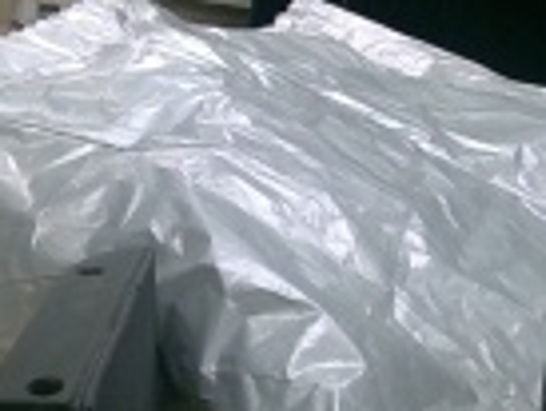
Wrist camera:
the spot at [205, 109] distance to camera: 7.0 in
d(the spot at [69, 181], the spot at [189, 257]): 1.4 in
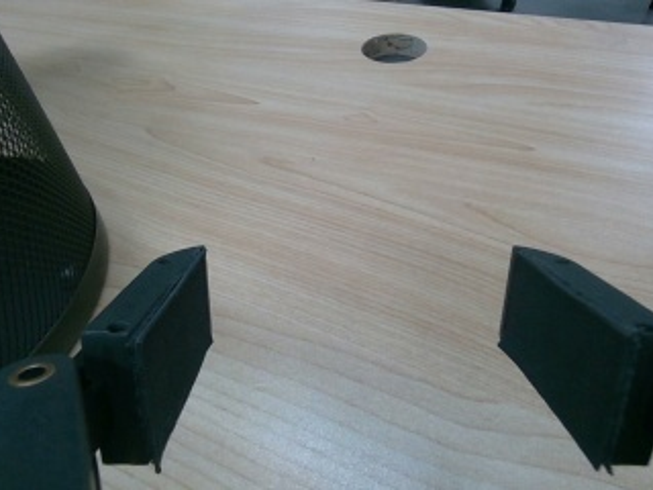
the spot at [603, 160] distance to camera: 9.6 in
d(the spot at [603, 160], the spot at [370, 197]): 5.1 in
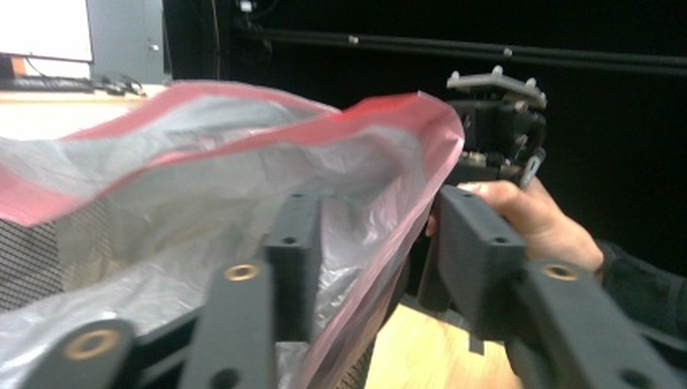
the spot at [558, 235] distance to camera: 8.4 in
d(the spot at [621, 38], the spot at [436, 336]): 34.0 in
